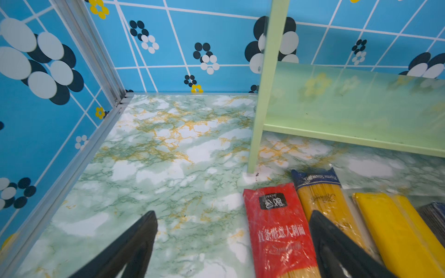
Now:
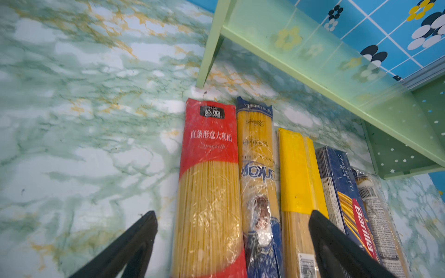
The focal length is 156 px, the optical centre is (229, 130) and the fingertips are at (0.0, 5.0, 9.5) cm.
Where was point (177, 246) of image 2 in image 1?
out of view
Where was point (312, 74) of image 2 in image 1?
[373, 133]
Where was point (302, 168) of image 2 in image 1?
[416, 250]
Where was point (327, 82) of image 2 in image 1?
[399, 136]
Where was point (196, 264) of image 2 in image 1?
out of view
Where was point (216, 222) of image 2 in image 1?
out of view
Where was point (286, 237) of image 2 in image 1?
out of view
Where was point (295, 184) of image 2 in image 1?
out of view
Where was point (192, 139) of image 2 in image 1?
[261, 243]
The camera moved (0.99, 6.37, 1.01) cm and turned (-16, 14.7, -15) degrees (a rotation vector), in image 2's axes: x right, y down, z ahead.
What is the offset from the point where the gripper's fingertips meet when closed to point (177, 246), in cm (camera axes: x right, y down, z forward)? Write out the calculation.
Same point in image 1: out of view, so can't triangulate
Depth by eye ~ 16.8 cm
Right of the camera ~ -5.7 cm
Down from the camera ~ 11.7 cm
Offset = (right, down, depth) - fingertips = (-5.7, 11.7, 16.8) - (0.0, 5.0, 9.5) = (-5.7, 6.7, 7.3) cm
Would closing now pinch that exact spot? no
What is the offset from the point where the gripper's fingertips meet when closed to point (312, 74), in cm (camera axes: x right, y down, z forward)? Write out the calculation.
Same point in image 1: (373, 133)
Lens distortion: small, but non-square pixels can throw off triangulation
Depth by eye ~ 22.8 cm
Right of the camera ~ 12.0 cm
Down from the camera ~ -7.6 cm
Offset = (right, down, depth) - fingertips = (12.0, -7.6, 22.8) - (0.0, 5.0, 9.5) = (12.0, -12.6, 13.3) cm
Would closing now pinch that exact spot? no
